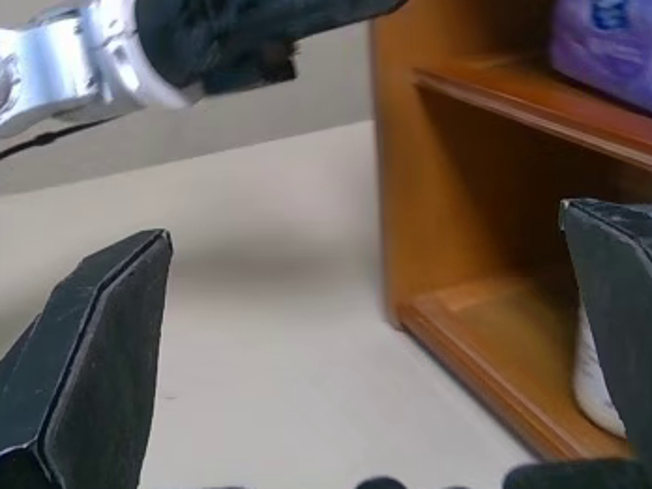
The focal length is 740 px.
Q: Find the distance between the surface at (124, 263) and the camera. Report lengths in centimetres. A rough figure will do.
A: ~9 cm
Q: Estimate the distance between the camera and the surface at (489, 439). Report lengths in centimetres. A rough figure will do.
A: ~37 cm
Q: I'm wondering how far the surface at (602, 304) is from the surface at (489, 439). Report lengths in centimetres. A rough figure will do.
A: ~29 cm
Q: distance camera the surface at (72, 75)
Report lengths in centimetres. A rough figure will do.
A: ~32 cm
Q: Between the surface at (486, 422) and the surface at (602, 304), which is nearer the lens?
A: The surface at (602, 304)
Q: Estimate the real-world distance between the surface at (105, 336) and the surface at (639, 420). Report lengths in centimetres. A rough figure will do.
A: ~6 cm
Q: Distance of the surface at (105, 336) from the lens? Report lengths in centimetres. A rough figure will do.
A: ~8 cm
